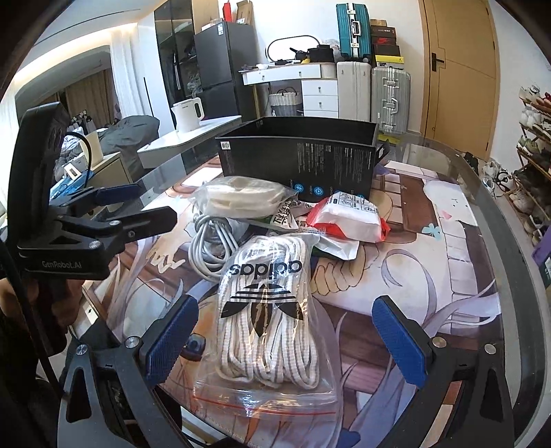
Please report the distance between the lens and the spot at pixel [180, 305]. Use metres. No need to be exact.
0.09 m
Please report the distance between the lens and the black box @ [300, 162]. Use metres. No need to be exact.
0.20 m
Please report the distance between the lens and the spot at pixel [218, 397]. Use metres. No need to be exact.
0.09 m
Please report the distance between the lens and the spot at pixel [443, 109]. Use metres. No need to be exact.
1.43 m
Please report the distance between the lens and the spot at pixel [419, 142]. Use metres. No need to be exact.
0.46 m
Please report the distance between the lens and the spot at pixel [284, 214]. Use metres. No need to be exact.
0.17 m
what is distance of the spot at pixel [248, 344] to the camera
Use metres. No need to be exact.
0.10 m
